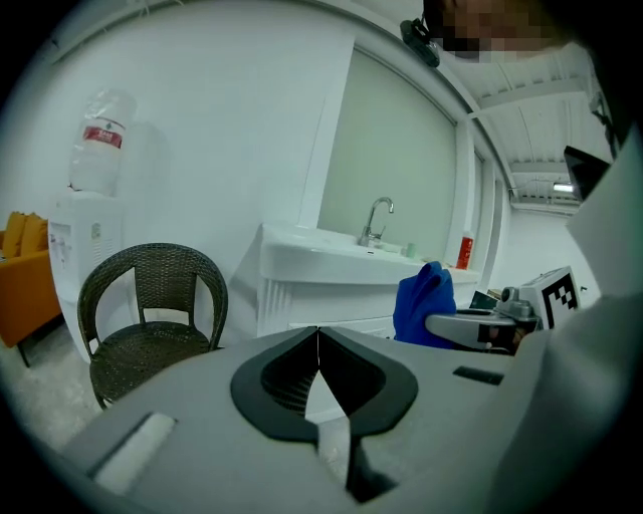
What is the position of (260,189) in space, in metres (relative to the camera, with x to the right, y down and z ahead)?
(-0.275, -0.300, 0.642)

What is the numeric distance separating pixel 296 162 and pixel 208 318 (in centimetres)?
89.9

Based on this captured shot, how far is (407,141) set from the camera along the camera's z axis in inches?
39.24

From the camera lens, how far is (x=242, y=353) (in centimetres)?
6.3

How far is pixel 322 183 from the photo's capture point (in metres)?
0.73

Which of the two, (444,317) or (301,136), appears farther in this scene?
(301,136)

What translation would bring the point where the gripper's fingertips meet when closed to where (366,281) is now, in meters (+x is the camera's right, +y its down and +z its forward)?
(0.070, -0.007, 0.139)

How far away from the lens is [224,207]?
0.60 meters

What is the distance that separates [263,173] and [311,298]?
0.64 m

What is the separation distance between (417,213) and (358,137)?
2.538 ft

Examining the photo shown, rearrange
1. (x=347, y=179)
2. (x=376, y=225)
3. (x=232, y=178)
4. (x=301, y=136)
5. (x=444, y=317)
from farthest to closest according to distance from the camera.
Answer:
(x=376, y=225), (x=347, y=179), (x=301, y=136), (x=232, y=178), (x=444, y=317)

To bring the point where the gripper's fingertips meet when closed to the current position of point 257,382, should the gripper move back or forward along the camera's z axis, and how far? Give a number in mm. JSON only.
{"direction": "back", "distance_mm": 66}

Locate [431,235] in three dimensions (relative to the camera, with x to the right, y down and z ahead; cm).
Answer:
(105.7, -18.0, 125.3)

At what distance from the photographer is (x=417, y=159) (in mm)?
1057

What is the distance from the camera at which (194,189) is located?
0.54 meters

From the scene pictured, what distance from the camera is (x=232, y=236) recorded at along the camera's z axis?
25.06 inches

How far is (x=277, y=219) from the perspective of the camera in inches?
27.22

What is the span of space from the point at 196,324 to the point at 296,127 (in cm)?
111.9

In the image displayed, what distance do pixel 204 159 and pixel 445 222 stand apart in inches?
79.10

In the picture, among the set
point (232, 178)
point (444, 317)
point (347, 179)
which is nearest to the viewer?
point (444, 317)

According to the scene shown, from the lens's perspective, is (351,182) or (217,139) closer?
(217,139)

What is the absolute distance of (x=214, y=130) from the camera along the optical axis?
1.676 feet

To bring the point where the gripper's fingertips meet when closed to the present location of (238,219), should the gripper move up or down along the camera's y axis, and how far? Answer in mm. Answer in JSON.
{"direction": "up", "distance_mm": 213}

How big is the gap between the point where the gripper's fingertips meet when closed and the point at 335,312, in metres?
0.18

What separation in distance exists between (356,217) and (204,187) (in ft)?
2.81

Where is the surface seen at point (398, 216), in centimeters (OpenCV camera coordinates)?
(59.6, -29.1, 106.9)
